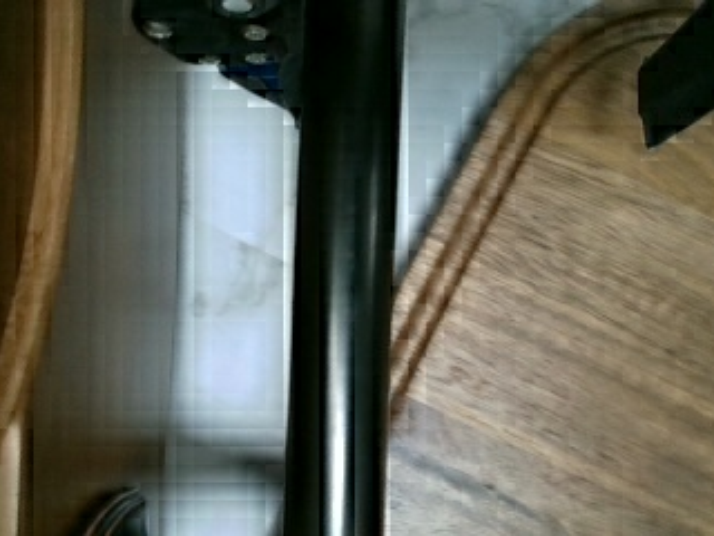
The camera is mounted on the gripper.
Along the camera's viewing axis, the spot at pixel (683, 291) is 20.7 cm out.
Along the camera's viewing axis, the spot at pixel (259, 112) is 21.2 cm out.
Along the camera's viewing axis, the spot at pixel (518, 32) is 21.2 cm out.
